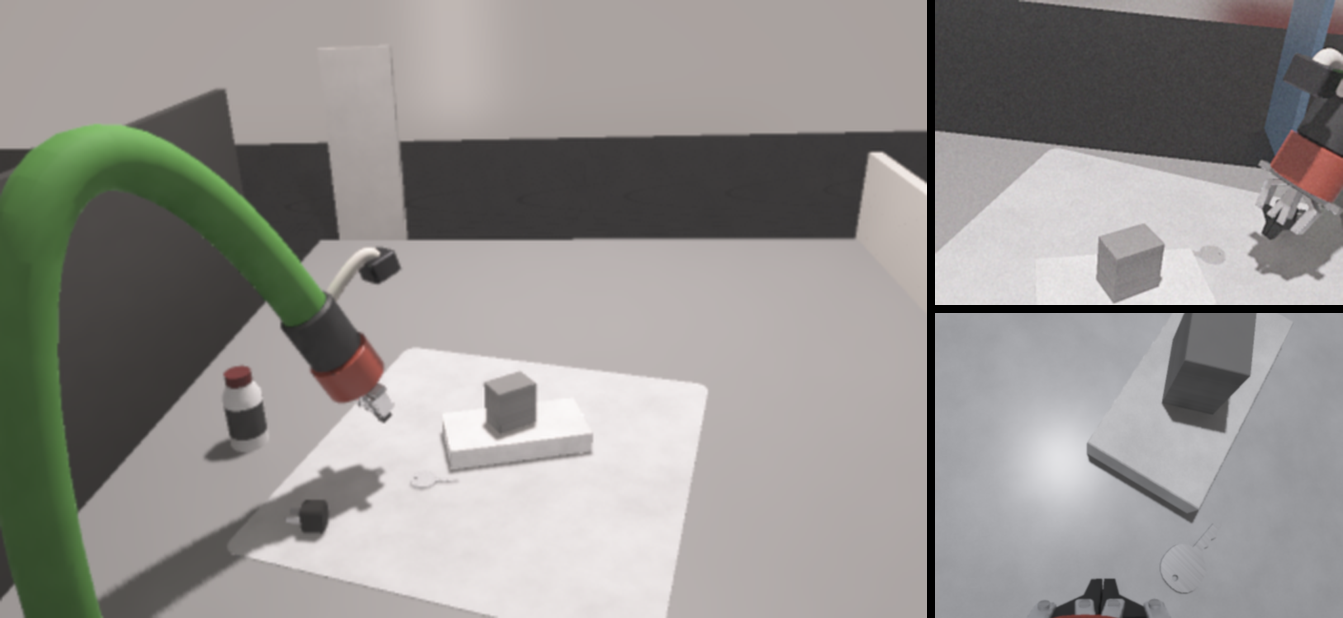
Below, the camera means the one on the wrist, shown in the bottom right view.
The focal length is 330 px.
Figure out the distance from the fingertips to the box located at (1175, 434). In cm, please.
~10 cm.
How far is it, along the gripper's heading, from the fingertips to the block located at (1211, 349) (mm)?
~38 mm.
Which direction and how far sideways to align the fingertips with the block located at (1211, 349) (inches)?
Right 2 in.
